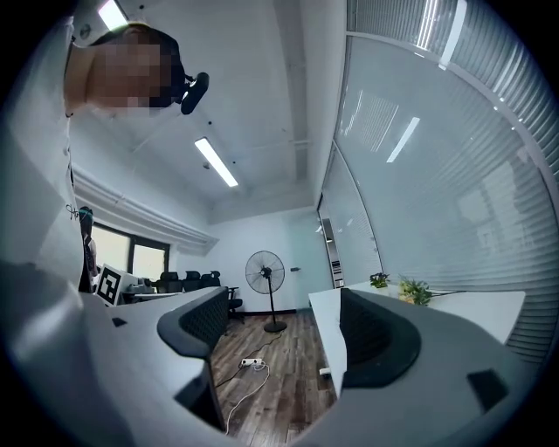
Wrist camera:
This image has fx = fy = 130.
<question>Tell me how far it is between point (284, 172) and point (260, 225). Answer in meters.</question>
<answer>1.54 m</answer>
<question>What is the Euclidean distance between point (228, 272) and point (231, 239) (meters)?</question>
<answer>0.85 m</answer>
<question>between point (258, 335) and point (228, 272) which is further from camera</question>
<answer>Point (228, 272)</answer>
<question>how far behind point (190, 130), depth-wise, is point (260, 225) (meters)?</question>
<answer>1.69 m</answer>
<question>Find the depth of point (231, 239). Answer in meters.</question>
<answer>3.32 m</answer>
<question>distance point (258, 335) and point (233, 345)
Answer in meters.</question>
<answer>0.45 m</answer>
